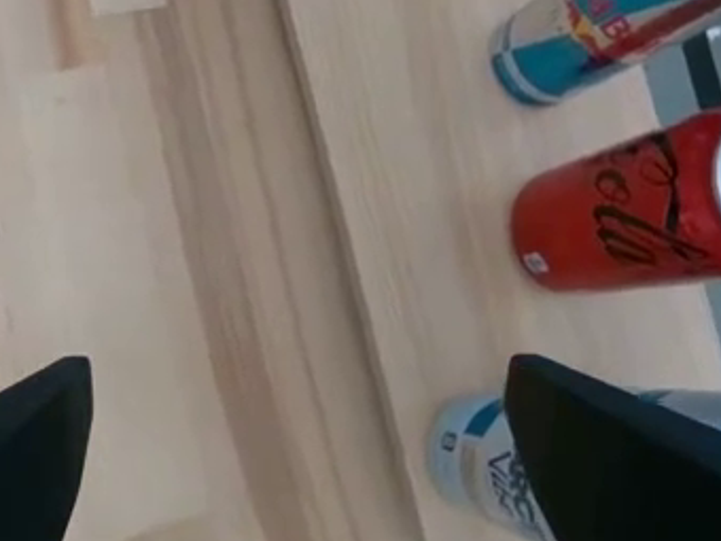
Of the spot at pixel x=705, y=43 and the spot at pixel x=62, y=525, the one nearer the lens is the spot at pixel x=62, y=525.
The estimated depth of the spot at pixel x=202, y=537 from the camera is 34 cm.
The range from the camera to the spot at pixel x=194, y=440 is 35 cm.
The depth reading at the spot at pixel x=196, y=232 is 36 cm.
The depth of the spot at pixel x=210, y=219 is 36 cm.
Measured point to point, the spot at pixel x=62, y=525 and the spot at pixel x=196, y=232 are 28 cm apart.
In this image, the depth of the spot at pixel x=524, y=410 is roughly 11 cm.
